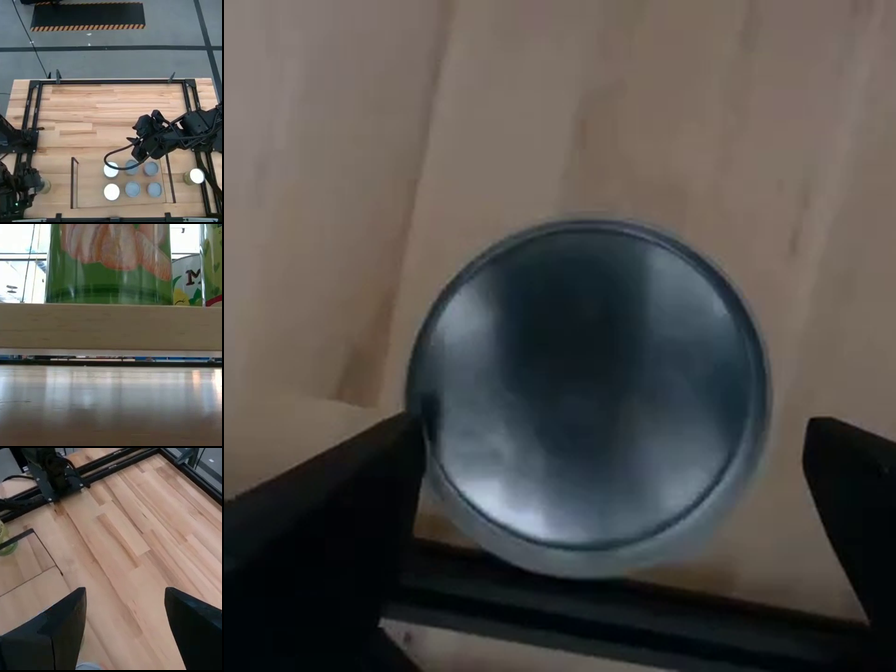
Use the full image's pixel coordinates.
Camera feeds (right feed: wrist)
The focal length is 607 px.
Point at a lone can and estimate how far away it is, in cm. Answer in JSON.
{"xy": [586, 389], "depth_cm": 11.1}
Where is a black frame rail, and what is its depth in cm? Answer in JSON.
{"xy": [583, 626], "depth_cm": 20.6}
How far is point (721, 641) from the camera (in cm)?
20.8
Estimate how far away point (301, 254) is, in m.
0.203
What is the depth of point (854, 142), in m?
0.205
